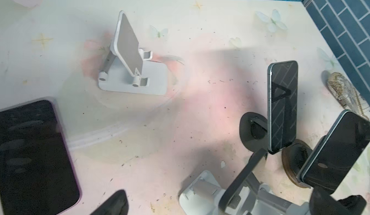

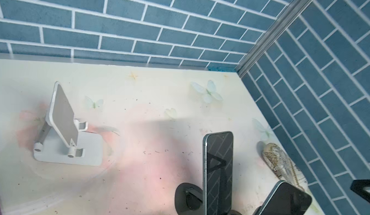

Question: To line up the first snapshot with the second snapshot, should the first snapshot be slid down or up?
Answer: down

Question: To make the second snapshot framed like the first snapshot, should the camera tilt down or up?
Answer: down

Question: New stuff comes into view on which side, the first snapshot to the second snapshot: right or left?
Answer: right

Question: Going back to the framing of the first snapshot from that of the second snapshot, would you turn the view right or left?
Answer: left

